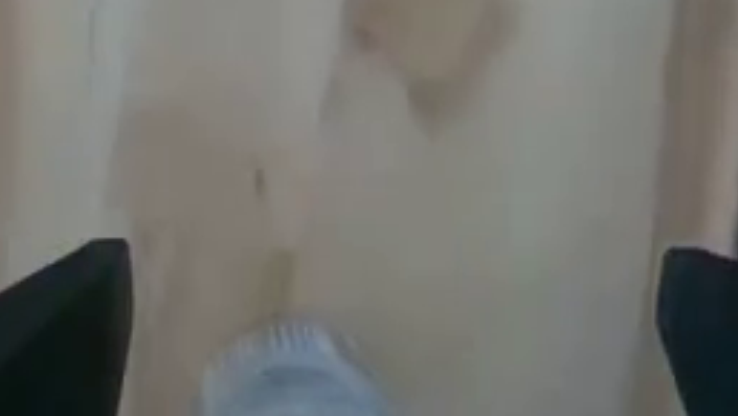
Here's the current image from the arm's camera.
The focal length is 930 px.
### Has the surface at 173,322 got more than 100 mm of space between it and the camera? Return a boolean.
True

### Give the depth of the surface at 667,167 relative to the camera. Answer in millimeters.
Approx. 233 mm

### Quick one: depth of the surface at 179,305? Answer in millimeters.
Approx. 212 mm

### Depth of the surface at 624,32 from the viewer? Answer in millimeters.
Approx. 226 mm

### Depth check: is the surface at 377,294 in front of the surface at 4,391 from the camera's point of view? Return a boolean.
False

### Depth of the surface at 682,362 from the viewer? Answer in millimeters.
Approx. 107 mm

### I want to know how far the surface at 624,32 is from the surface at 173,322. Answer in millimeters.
Approx. 127 mm

